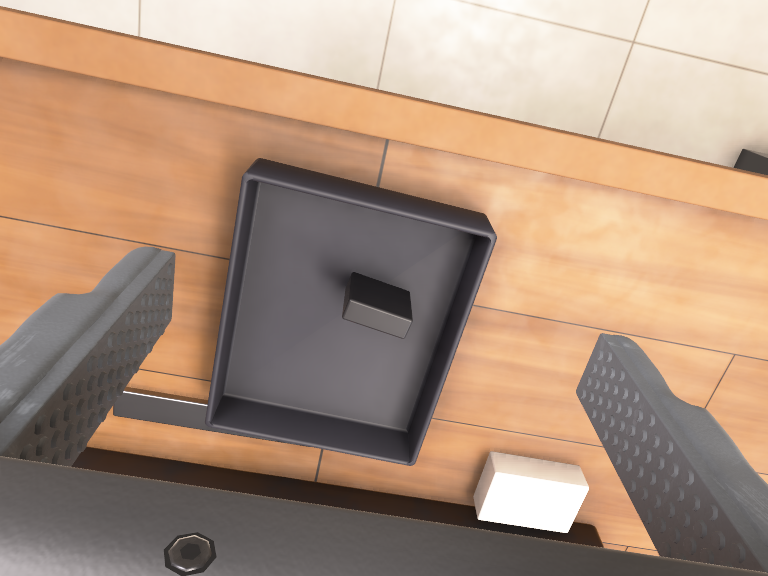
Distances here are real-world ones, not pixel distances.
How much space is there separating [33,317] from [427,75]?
3.554 feet

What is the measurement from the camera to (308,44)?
1.07 m

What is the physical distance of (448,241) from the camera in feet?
1.47

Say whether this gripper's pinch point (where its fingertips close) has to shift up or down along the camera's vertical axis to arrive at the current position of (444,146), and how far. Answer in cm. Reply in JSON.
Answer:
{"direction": "up", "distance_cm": 11.0}

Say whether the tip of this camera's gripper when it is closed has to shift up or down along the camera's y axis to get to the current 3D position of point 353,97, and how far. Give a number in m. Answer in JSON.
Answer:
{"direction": "up", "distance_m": 0.140}

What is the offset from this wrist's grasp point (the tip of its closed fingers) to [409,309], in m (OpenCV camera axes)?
(0.018, 0.006, 0.282)

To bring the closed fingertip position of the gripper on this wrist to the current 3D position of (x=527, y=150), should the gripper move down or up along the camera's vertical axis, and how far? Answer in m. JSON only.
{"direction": "up", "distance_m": 0.108}

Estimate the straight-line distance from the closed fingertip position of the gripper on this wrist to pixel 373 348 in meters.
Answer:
0.34

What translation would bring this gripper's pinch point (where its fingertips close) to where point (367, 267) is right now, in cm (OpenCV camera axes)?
(-1.4, -2.6, 30.4)

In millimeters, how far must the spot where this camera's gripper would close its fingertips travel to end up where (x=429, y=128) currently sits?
280

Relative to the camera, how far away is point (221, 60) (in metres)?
0.38

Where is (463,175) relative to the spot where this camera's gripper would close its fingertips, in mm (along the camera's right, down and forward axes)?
(58, -94, 278)

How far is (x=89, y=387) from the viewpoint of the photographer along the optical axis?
102 mm

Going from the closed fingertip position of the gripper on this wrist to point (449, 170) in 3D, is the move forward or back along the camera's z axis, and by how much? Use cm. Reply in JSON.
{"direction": "forward", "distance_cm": 27.6}

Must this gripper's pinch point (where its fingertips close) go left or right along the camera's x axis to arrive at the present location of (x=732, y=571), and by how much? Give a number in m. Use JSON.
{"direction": "right", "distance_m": 0.040}

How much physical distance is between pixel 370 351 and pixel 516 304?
0.13 m

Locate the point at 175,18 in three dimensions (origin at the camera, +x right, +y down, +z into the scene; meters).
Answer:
(-0.381, -0.492, 1.053)

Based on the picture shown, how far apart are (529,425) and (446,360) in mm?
138

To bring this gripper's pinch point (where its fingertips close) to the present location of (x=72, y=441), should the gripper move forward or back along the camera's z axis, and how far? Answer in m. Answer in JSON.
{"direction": "back", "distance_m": 0.052}

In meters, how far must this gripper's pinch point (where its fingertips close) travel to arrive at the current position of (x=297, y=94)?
0.29
